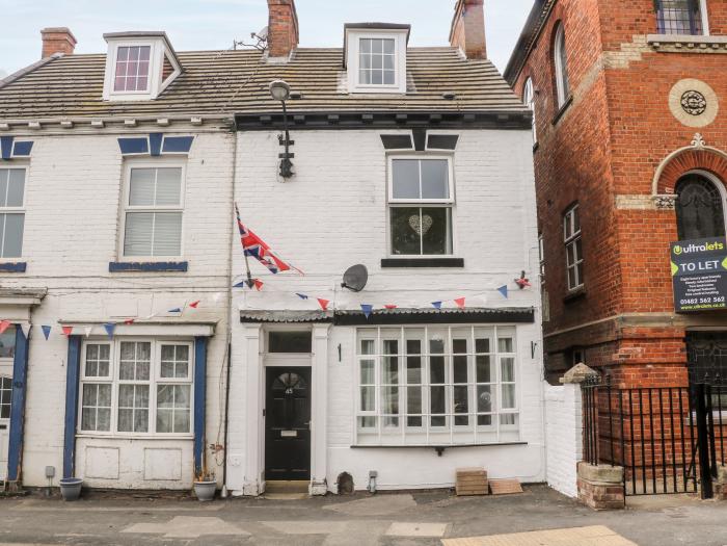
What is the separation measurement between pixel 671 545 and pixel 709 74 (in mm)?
8099

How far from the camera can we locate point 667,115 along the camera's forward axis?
1093cm

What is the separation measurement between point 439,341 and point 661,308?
362 cm

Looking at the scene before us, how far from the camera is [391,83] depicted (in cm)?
1232

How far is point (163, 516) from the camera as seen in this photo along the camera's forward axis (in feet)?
30.1

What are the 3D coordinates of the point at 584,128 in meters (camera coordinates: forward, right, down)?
(12.04, 4.18, -2.74)

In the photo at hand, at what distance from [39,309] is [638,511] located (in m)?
9.88

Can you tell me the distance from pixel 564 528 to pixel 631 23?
857 cm

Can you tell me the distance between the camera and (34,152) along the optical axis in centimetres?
1152

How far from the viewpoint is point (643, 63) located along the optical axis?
1106cm

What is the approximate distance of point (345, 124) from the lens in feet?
37.2

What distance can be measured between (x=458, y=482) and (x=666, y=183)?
6.06m

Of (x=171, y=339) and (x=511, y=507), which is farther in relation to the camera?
(x=171, y=339)

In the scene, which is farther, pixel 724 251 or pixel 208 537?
pixel 724 251

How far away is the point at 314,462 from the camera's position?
1034 cm

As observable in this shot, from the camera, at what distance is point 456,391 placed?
10.7 m

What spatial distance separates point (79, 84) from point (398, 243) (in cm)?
739

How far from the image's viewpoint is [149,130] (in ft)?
37.4

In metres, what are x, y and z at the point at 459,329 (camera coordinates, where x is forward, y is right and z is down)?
(10.85, 1.64, 0.96)

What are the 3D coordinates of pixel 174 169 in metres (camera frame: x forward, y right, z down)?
(11.49, -3.41, -1.88)

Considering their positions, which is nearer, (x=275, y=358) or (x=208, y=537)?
(x=208, y=537)
